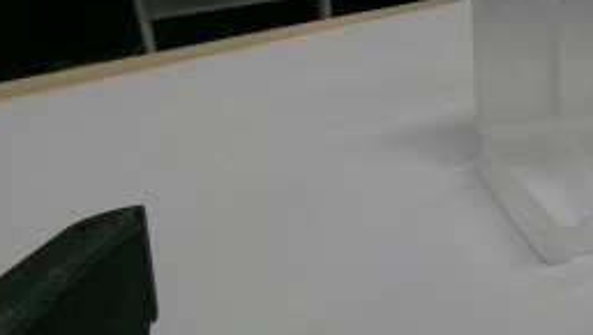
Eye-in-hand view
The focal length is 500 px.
Give me the range from the camera to the spot at pixel (448, 308). [millimetres] About 179 mm
The spot at pixel (342, 169): less than 190 mm from camera? True or false? False
What's the spatial distance between the spot at pixel (587, 222) and the spot at pixel (467, 132)? [millimetres] About 109 mm
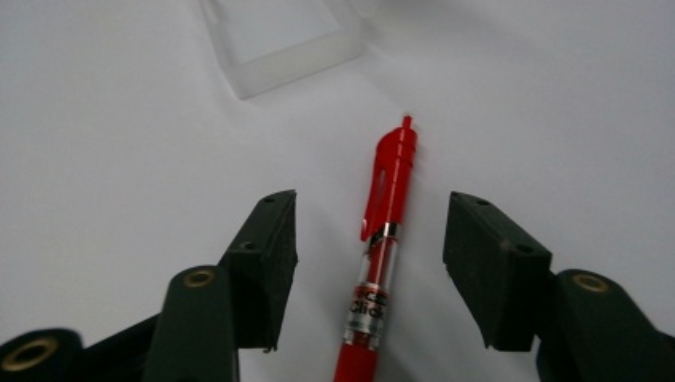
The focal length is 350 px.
Give me the range from the camera to the spot at pixel (48, 81). [millimetres] About 205 mm
The red pen at (381, 263): less than 90 mm from camera? True or false? False
What's the spatial distance between the spot at pixel (247, 89) and the red pen at (381, 263)? [millimetres] About 110 mm
